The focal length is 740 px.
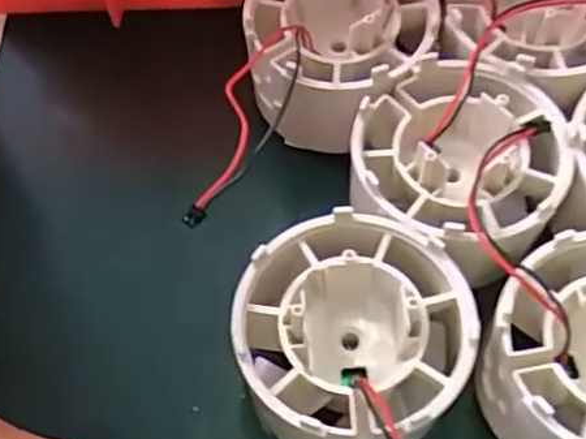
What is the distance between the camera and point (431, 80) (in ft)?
0.625

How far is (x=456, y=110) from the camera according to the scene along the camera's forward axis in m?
0.187

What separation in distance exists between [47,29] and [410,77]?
5.09 inches

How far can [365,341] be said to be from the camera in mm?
169

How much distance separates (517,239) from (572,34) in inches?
2.46

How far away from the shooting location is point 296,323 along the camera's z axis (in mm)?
158

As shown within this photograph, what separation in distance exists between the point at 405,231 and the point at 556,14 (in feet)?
0.234

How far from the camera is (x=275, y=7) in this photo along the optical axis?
20.7cm

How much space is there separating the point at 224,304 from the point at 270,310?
4.8 centimetres

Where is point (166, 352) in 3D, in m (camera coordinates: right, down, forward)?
(-0.038, 0.039, 0.215)

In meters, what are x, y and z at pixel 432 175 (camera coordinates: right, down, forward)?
(0.032, -0.010, 0.173)

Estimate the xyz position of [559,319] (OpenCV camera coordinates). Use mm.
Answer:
(56, 21, 157)

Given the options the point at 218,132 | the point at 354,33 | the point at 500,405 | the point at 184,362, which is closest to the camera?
the point at 500,405

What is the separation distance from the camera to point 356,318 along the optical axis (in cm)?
17.0

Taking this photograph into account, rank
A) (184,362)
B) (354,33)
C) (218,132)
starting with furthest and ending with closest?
1. (218,132)
2. (184,362)
3. (354,33)

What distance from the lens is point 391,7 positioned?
0.670 feet

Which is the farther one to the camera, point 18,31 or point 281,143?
point 18,31

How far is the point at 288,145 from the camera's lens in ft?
0.729

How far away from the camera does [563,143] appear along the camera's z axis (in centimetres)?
17.7

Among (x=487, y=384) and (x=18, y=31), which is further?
(x=18, y=31)
